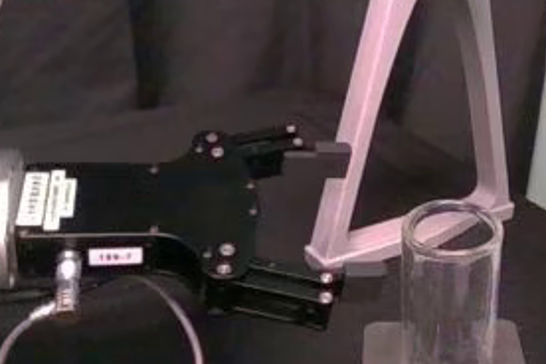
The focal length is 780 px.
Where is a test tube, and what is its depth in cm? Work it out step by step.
Pixel: (450, 275)
Edge pixels: (402, 351), (492, 352)
Size in pixels = sqrt((492 - 402)**2 + (352 - 351)**2) = 90 px
True size ~ 1.6 cm
Distance from the camera = focal length * true size / size in pixels = 780 * 1.6 / 90 = 13.9 cm
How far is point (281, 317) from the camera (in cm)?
33.2
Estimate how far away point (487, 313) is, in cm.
13.6
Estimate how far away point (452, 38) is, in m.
0.969
